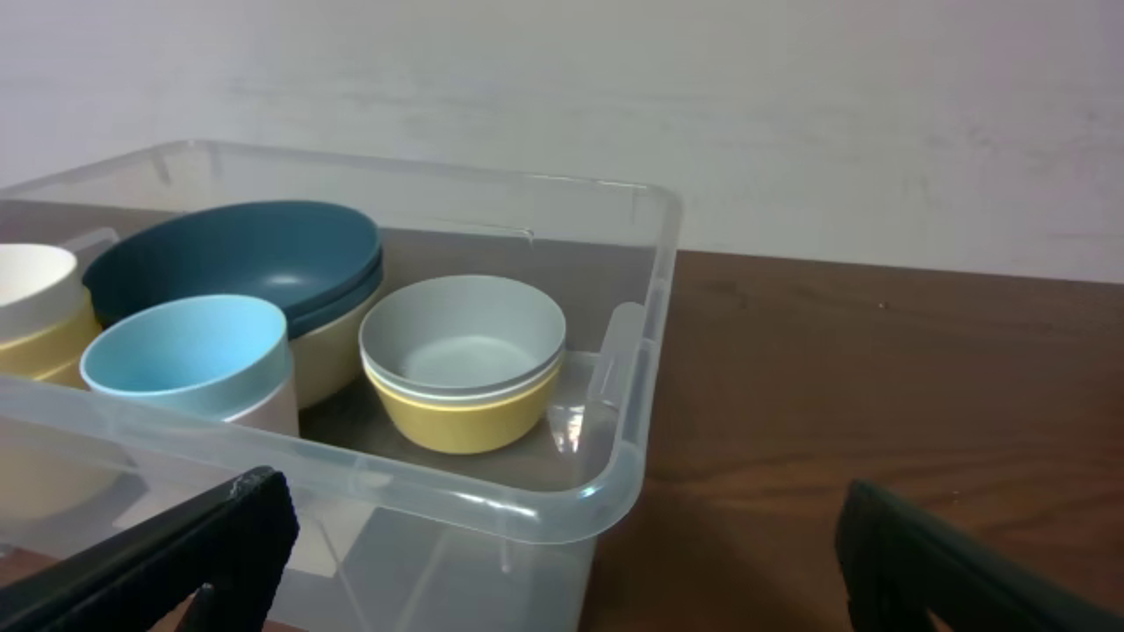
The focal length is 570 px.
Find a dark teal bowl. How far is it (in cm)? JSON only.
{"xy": [290, 253], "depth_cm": 39.6}
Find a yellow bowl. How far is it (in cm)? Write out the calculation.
Position in the image: (446, 429)
Endpoints: (388, 411), (546, 408)
Size in pixels = √((546 − 388)² + (411 − 408)²) = 158 px
True size ≈ 8.7 cm
Depth = focal length × true size ÷ size in pixels = 570 × 8.7 ÷ 158 = 31.4 cm
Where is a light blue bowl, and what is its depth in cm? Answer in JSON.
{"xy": [194, 357], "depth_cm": 26.2}
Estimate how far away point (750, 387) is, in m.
0.401
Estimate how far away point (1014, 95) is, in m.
0.464
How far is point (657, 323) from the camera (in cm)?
22.0
